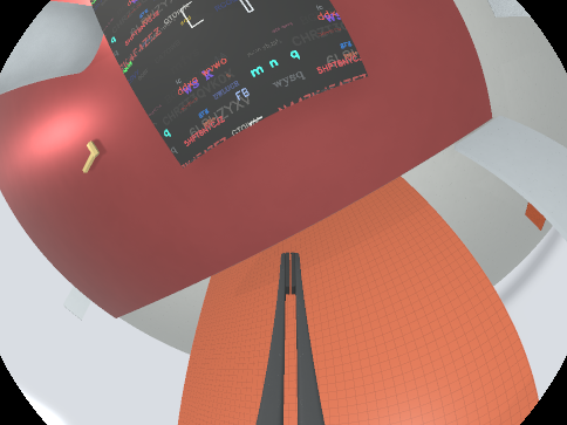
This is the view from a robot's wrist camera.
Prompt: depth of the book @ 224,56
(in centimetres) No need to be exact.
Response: 8

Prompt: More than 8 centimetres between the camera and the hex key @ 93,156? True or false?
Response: True.

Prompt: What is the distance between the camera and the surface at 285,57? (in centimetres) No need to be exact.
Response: 9

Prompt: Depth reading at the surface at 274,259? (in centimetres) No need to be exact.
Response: 70

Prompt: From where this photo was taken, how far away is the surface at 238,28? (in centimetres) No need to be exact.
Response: 7

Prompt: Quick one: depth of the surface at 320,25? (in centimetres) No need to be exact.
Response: 7

